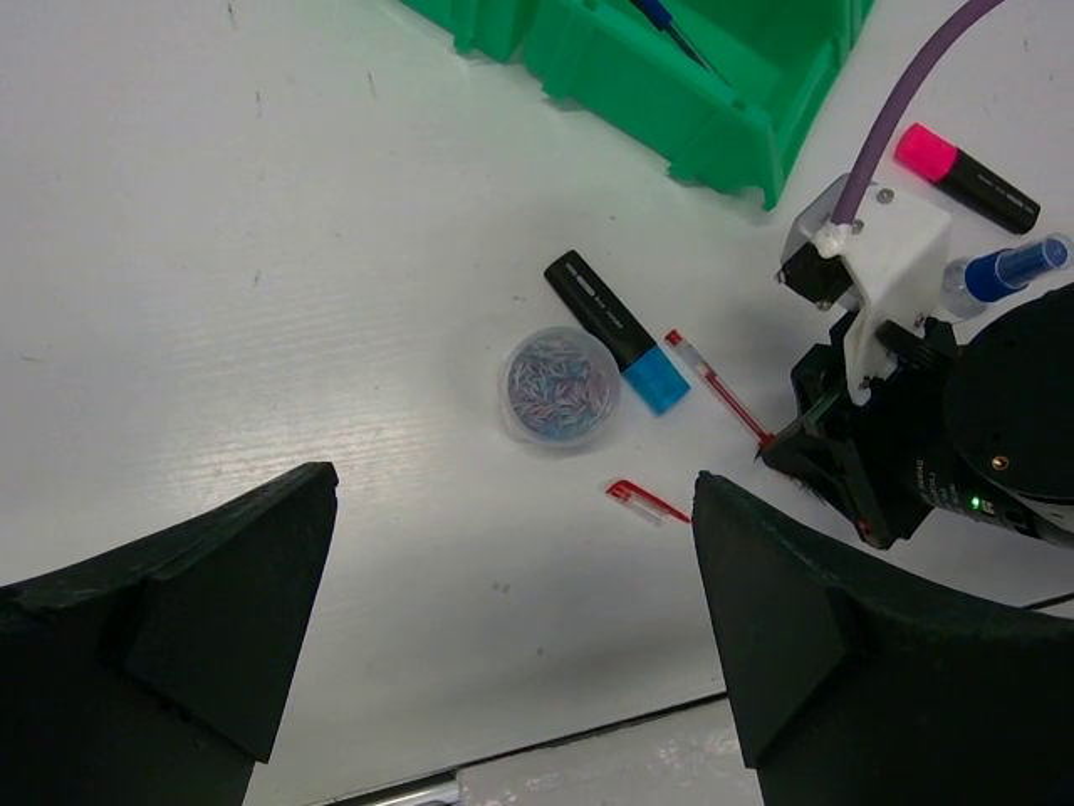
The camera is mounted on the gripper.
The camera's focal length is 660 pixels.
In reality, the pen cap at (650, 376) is 3.2 cm wide.
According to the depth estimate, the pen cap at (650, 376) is 37.0 cm from the camera.
